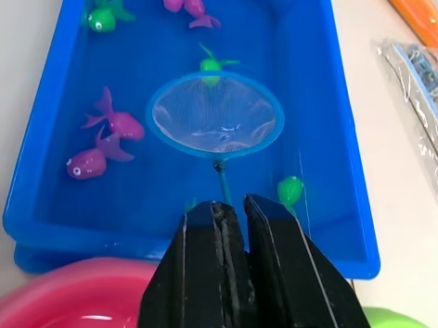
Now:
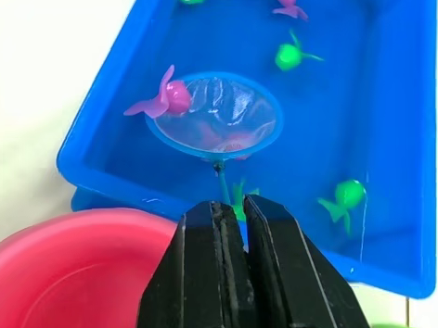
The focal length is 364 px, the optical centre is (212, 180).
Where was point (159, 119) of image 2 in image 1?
moved
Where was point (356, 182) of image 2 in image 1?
[294, 178]
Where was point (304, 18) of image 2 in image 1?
[218, 26]
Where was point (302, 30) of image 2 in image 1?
[217, 39]
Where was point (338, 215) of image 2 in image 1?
hidden
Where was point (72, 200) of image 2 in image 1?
[17, 256]
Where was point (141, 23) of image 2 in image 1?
[64, 55]
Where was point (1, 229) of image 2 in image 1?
out of view
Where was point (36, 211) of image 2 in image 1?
out of view
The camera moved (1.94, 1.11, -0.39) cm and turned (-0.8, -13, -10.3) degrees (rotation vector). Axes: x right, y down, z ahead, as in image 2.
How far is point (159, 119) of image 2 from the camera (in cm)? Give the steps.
Match in image 1: it moved, so can't triangulate
Depth ≈ 19.6 cm
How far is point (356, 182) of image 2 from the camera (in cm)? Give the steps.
Match in image 1: (294, 178)
Lens distortion: small
Without the rotation = (294, 178) rotated by (0.8, 13, 10.3) degrees = (386, 196)
Shift in x = 386 - 356 = 30 px
Pixels from centre = 386 - 212 = 174 px
Depth = (focal length · move right - pixels from centre · move ahead) / shift = (364 · 1.94 - 174 · (-0.39)) / 30 = (706.16 - (-67.86)) / 30 = 774.02 / 30 = 25.8 cm
